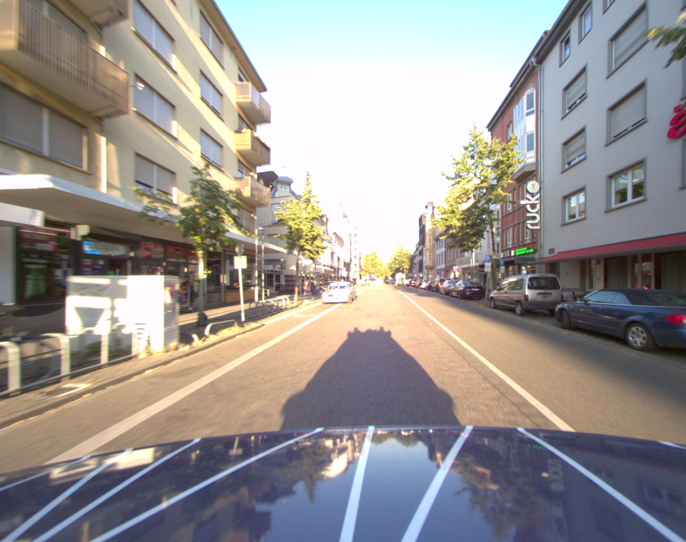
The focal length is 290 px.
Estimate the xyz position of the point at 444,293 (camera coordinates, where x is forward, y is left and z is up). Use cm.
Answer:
(2700, -989, -218)

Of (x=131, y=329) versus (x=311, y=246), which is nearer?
(x=131, y=329)

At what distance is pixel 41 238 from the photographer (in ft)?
29.9

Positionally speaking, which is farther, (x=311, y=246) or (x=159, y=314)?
(x=311, y=246)

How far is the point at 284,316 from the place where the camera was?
13.8 metres

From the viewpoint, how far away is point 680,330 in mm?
4902

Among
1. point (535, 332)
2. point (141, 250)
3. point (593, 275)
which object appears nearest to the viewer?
point (535, 332)

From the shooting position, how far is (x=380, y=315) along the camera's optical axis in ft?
41.6

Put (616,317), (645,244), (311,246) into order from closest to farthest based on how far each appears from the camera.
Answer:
(616,317) < (645,244) < (311,246)

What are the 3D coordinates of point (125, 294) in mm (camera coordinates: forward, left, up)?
(6471, 4434, -490)

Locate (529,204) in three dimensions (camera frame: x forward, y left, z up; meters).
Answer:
(17.74, -12.14, 4.31)

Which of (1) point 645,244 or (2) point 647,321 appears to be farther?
(1) point 645,244

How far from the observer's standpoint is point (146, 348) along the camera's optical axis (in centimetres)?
634

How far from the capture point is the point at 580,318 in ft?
24.5

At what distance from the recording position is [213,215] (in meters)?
9.42

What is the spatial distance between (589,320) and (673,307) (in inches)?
67.2

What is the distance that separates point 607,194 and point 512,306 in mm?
6827

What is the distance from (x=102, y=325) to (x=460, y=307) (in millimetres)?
14774

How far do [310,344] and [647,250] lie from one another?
1110 cm

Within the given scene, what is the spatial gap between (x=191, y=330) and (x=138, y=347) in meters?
3.59

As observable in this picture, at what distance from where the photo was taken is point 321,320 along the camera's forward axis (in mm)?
12121

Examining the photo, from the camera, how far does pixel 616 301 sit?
21.1ft

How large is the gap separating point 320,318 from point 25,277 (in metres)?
8.76
